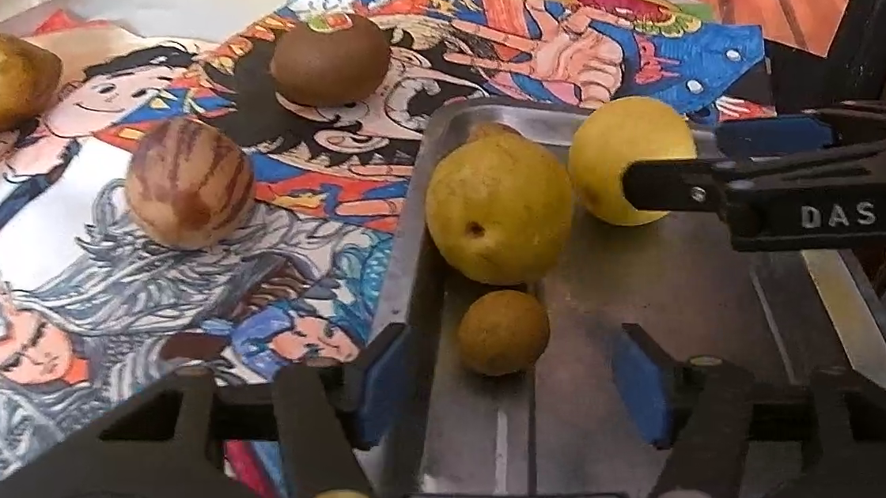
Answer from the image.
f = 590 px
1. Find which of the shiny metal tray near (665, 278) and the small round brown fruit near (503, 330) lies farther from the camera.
The shiny metal tray is more distant.
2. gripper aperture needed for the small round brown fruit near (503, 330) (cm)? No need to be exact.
About 3 cm, judging by the image.
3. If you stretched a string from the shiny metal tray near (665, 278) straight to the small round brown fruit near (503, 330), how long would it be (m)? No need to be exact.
roughly 0.09 m
